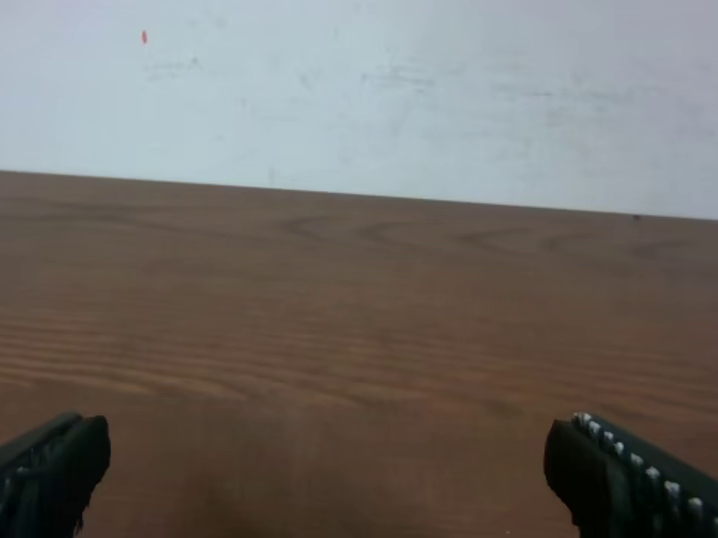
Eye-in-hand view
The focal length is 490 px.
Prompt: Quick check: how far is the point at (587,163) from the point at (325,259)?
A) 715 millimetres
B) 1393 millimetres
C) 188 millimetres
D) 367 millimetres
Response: D

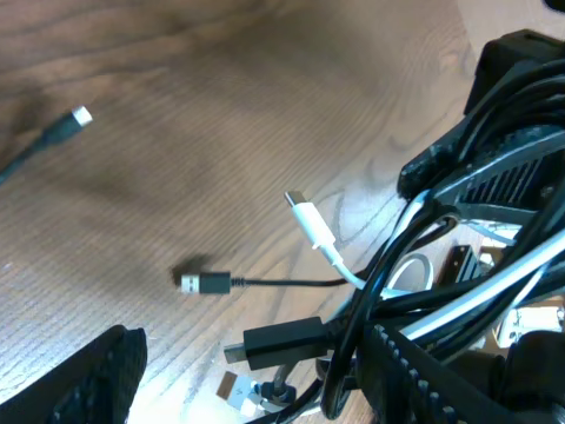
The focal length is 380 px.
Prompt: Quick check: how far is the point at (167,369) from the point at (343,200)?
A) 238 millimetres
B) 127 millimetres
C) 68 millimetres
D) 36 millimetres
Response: A

